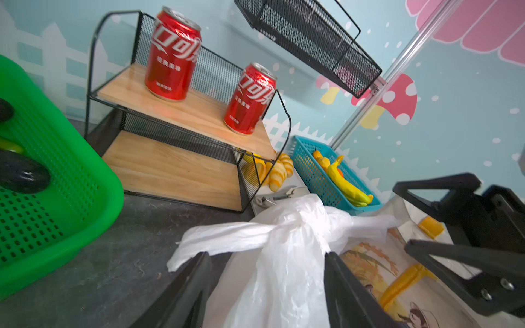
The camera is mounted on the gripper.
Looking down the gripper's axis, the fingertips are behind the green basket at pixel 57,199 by 6 inches.
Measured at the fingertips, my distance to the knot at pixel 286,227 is 4 inches.
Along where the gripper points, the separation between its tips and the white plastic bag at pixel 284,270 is 2 inches.
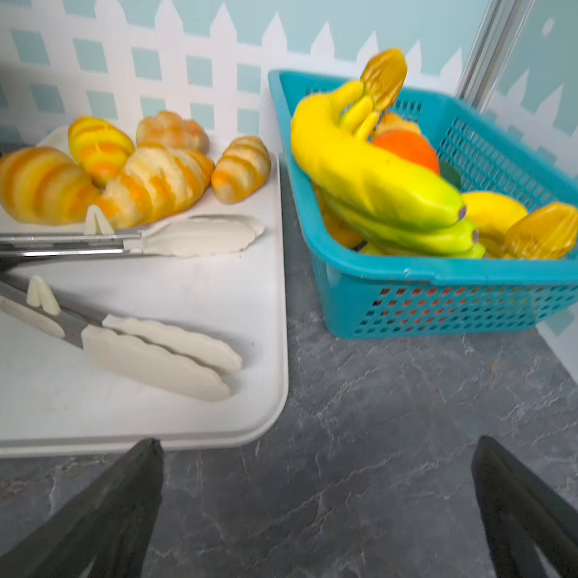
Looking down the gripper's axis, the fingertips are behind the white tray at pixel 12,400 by 3 inches.
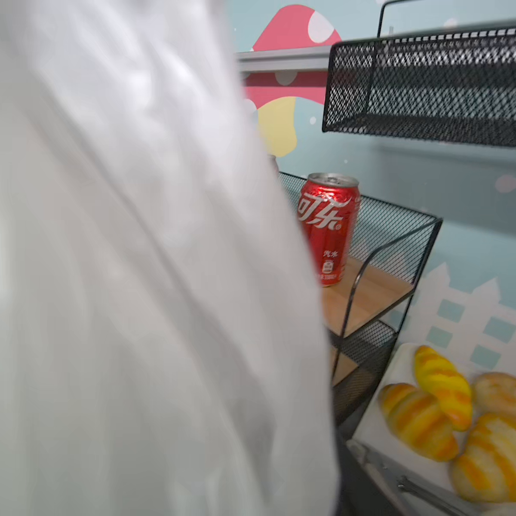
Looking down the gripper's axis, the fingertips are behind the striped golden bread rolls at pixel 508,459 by 4 inches.
